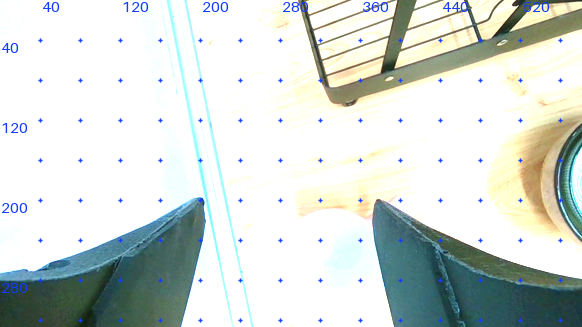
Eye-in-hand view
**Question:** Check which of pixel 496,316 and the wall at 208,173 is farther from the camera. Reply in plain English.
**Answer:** Between pixel 496,316 and the wall at 208,173, the greater distance from the camera belongs to the wall at 208,173.

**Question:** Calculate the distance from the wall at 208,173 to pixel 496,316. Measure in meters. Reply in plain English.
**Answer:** As the crow flies, the wall at 208,173 to pixel 496,316 is 0.366 m.

